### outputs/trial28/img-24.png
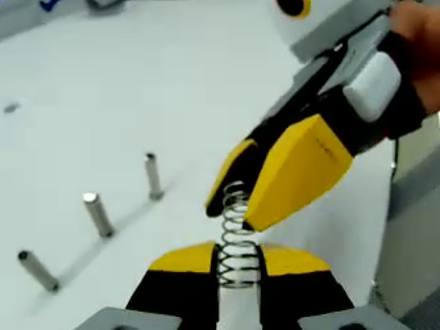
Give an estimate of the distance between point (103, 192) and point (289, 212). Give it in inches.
9.5 inches
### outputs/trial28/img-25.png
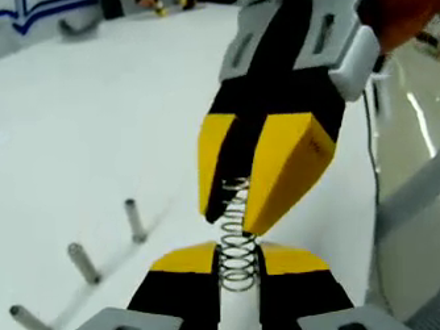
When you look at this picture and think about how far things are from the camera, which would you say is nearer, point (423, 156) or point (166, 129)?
Point (166, 129)
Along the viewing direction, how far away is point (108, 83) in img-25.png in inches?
22.8 inches
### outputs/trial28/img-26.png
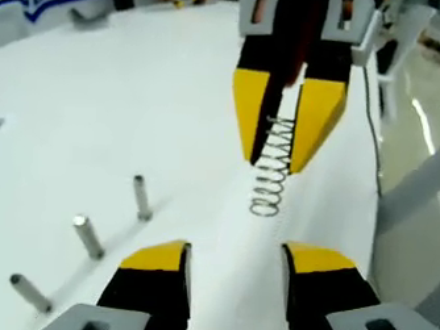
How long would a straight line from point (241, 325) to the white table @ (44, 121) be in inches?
16.7 inches
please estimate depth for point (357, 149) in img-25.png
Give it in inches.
16.6 inches
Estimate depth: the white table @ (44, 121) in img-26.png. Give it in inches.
16.0 inches
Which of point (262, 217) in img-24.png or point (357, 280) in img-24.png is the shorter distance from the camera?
Point (262, 217) in img-24.png
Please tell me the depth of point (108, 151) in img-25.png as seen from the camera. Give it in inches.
15.6 inches
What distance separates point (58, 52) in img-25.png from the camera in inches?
30.1 inches
